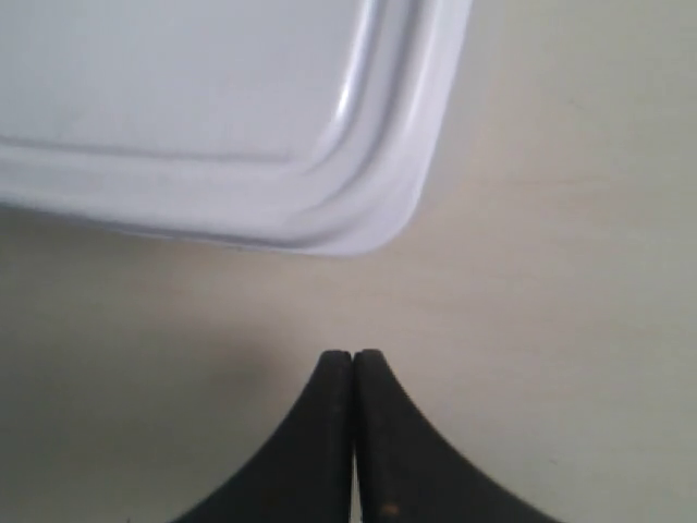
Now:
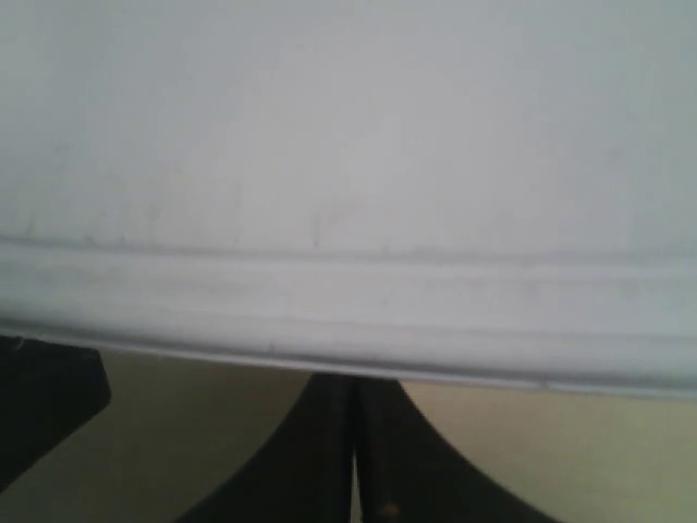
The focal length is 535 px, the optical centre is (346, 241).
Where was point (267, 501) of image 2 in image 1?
on the gripper
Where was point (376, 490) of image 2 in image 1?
on the gripper
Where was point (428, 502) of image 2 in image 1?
on the gripper
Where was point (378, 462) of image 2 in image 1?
on the gripper
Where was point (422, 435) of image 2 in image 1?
on the gripper
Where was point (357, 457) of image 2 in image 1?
on the gripper
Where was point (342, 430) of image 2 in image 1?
on the gripper
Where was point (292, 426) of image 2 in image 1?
on the gripper
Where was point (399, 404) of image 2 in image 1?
on the gripper
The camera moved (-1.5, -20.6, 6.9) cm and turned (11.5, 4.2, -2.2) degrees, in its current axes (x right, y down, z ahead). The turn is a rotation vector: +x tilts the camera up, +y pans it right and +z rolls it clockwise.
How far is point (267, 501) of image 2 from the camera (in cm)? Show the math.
In image 1: it moves with the camera, so can't triangulate
Estimated depth ≈ 6.5 cm
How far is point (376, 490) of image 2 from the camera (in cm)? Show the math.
In image 1: it moves with the camera, so can't triangulate
Estimated depth ≈ 6.8 cm
